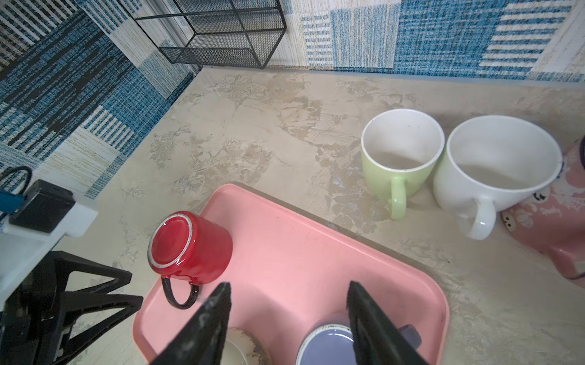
Straight-line range from the fingertips to the upended red mug seen at (189, 246): 21.5 centimeters.
Considering the white mug seen at (502, 158) and the pink tray seen at (295, 262), the one nearest the gripper tips turns out to be the pink tray.
